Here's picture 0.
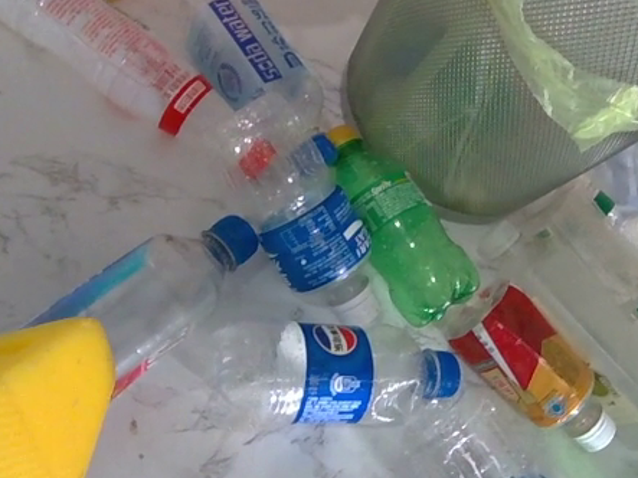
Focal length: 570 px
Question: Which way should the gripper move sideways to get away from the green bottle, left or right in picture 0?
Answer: Left.

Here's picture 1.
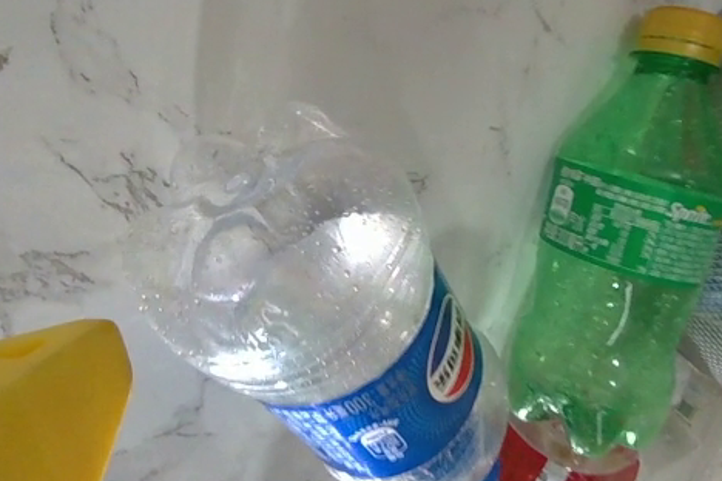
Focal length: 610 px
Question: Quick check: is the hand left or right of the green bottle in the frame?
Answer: Left.

